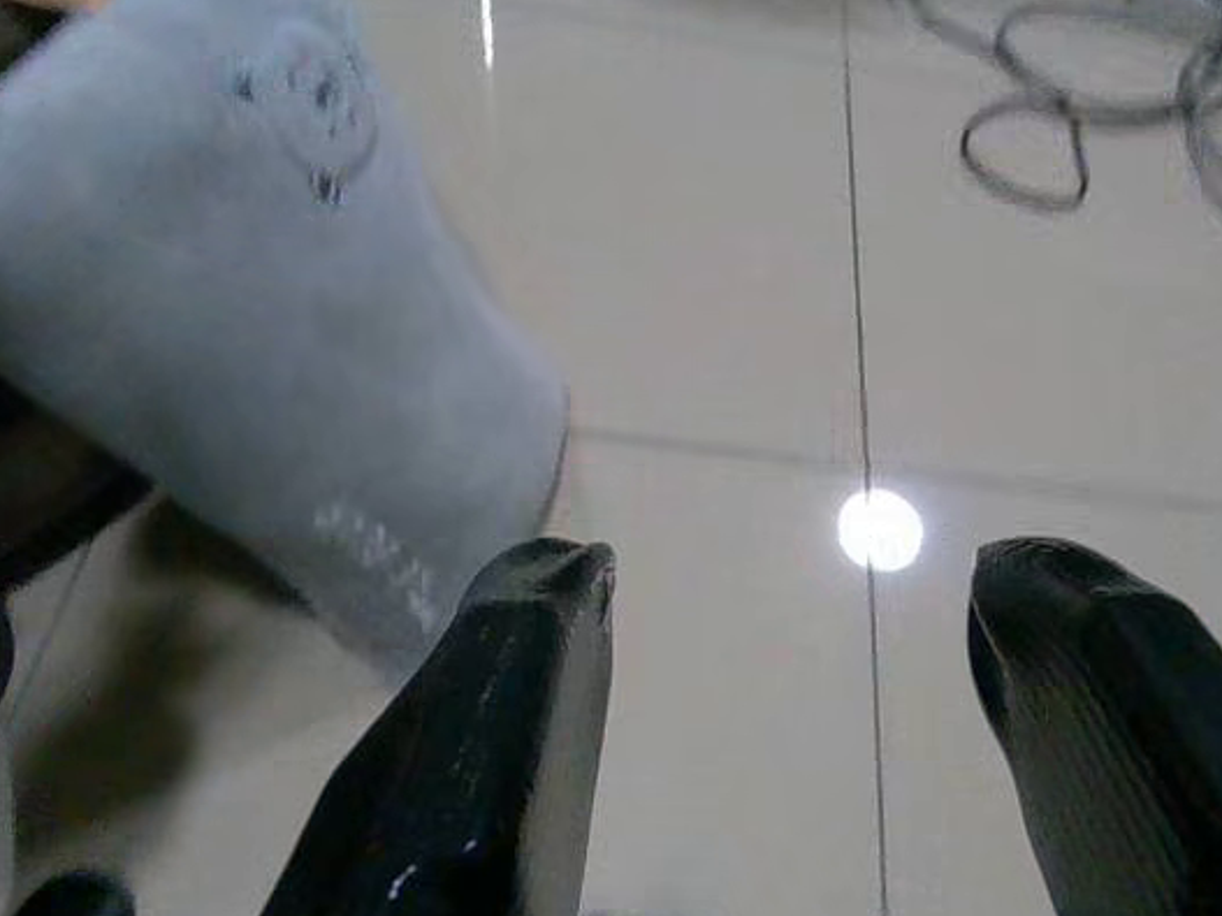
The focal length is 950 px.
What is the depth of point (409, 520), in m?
0.55
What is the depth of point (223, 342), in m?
0.43
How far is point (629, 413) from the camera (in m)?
0.78
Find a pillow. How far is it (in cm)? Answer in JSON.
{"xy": [244, 362], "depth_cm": 44.4}
